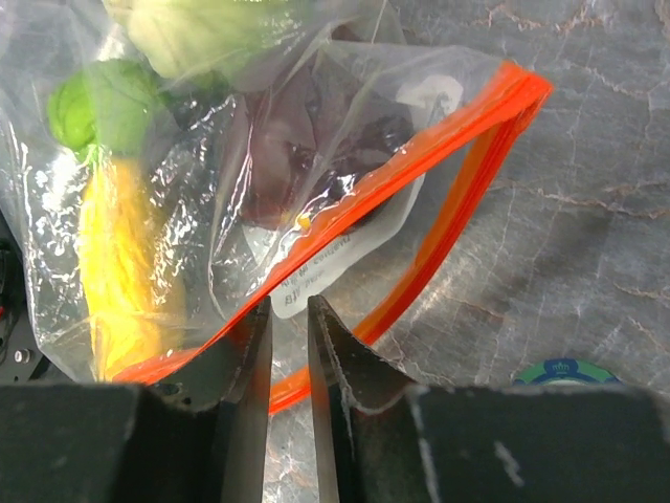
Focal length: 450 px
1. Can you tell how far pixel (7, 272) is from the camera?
0.318 m.
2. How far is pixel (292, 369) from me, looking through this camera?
0.206 m.
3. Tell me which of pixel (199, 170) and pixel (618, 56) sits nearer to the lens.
Pixel (618, 56).
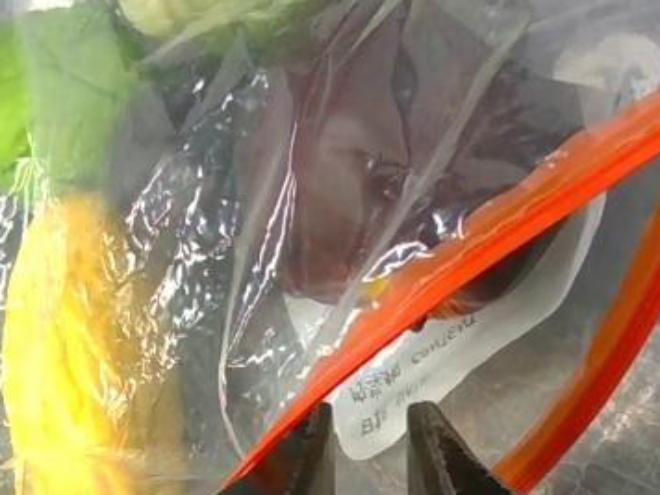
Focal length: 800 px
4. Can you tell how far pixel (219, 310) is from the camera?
0.205 m.
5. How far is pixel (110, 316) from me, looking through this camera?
0.214 m.
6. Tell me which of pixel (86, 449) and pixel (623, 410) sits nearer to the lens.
Pixel (623, 410).
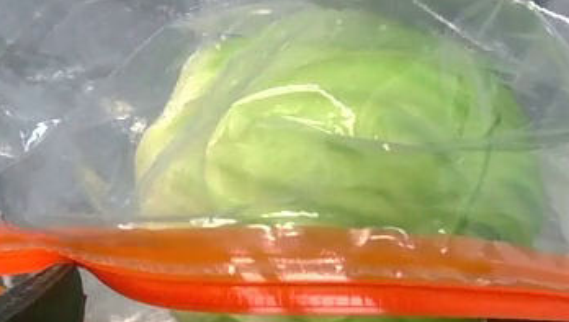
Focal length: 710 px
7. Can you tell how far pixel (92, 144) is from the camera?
0.212 m.
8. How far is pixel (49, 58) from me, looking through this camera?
0.242 m.
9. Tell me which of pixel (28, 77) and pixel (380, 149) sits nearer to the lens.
Pixel (380, 149).
